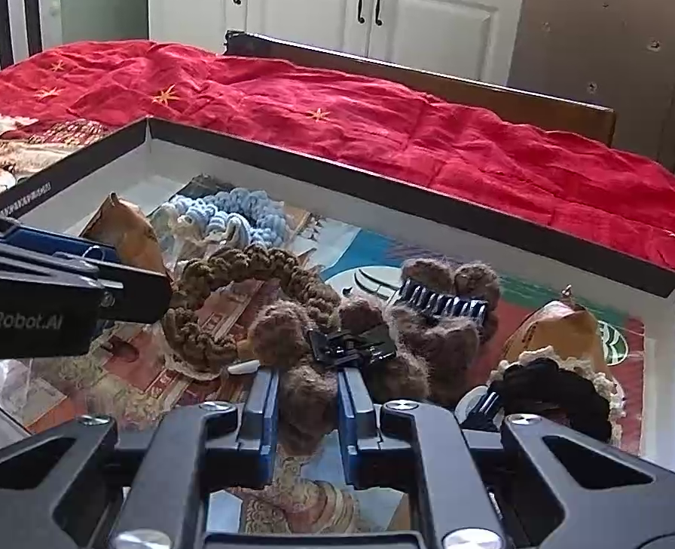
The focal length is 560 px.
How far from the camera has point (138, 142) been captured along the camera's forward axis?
1.058ft

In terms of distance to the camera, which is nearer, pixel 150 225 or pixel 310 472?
pixel 310 472

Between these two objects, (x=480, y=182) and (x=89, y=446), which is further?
(x=480, y=182)

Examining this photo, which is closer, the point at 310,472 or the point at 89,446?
the point at 89,446

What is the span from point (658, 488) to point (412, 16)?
67.09 inches

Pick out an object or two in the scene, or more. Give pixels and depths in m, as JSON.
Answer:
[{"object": "fuzzy brown clip", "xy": [453, 302], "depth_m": 0.218}]

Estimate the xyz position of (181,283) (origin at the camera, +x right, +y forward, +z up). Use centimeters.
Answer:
(-6.2, 21.8, -0.4)

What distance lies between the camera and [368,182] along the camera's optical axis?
0.291 metres

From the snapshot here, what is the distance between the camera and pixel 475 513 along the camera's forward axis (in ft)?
0.211

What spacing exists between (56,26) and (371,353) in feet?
6.964

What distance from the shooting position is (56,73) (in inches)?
19.52

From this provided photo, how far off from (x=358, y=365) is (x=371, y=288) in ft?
0.376

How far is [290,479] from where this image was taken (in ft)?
0.589

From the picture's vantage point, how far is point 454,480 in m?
0.073

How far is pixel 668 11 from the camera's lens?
0.962 m

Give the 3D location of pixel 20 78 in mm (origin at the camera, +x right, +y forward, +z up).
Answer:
(-323, 482, 197)

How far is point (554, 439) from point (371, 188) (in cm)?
22.1

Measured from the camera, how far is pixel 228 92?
1.493 feet
